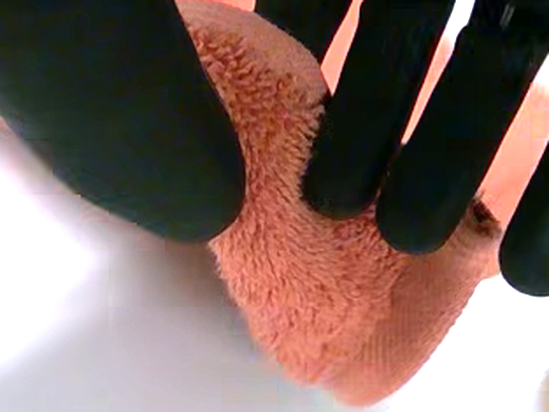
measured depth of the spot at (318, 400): 20 cm
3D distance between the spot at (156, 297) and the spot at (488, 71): 11 cm
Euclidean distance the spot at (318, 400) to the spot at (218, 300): 4 cm
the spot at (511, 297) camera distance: 30 cm
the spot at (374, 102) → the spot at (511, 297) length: 20 cm
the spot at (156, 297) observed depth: 20 cm
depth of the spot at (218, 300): 21 cm
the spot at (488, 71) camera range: 12 cm
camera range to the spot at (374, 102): 12 cm
